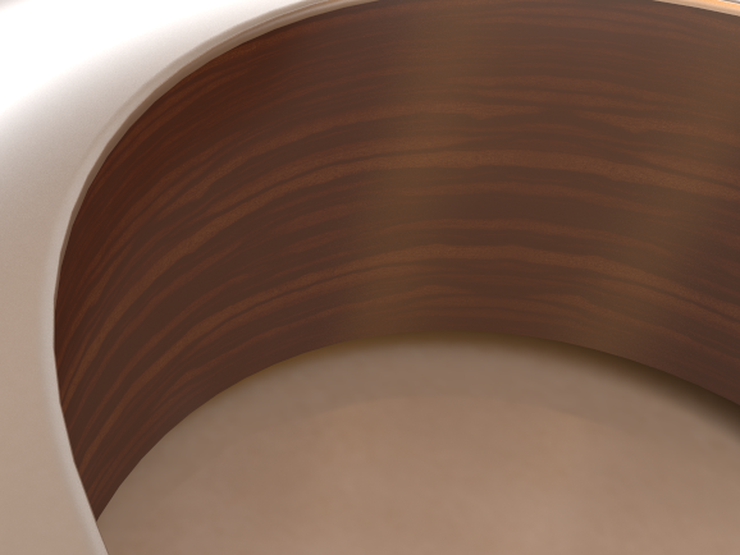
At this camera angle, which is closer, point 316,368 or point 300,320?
point 300,320

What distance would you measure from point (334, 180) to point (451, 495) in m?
0.59

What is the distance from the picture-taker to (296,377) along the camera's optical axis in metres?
2.12

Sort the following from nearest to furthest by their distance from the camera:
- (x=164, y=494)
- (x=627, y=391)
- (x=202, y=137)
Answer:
(x=202, y=137) → (x=164, y=494) → (x=627, y=391)

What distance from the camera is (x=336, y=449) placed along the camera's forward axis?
201cm

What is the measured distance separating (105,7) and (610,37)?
2.62ft

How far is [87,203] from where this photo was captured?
123cm

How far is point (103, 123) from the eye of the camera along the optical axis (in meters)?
1.21

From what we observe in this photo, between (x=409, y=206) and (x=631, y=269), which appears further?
(x=631, y=269)

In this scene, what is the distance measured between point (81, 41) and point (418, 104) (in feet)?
2.02

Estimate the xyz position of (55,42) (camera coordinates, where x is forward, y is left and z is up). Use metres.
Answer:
(1.32, 0.37, 0.28)

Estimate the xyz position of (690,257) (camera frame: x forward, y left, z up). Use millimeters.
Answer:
(2026, -553, 35)

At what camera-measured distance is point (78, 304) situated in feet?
4.24

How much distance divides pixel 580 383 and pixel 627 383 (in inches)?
3.9

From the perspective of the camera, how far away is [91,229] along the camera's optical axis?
127cm

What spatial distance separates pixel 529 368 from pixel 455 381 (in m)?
0.16

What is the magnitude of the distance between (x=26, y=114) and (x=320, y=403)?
101 centimetres

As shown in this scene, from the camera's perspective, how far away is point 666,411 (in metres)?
2.24

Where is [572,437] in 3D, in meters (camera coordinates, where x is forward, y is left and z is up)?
(2.14, -0.37, -0.29)

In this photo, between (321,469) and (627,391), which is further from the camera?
(627,391)

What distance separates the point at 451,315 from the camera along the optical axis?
214 cm

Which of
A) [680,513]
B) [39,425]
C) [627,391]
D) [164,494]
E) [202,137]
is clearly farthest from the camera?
[627,391]

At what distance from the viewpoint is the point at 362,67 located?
1.67 metres
